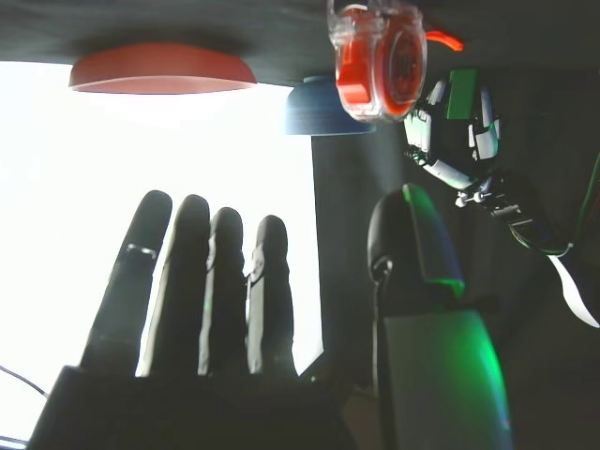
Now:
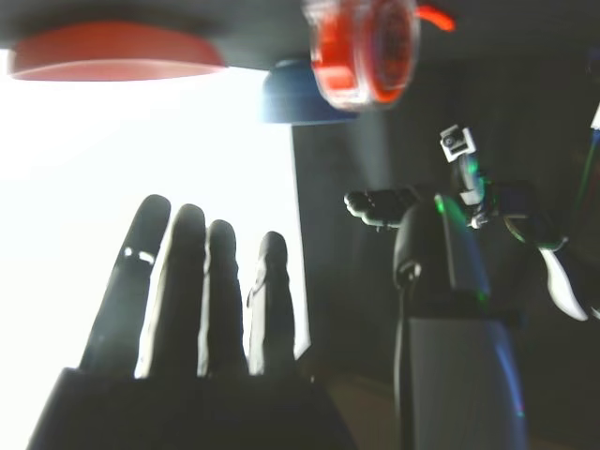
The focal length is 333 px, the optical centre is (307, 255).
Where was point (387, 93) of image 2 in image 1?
[399, 107]
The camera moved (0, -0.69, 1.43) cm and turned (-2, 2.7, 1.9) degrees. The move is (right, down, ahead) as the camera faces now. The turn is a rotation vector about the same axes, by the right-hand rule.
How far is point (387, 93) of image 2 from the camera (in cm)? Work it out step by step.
Same point in image 1: (399, 107)
Lens distortion: small
Without the rotation = (399, 107) rotated by (2, -2.7, -1.9) degrees = (379, 92)
Parallax in x = 379 - 387 = -8 px, too small to triangulate
Estimated depth ≈ 11.4 cm
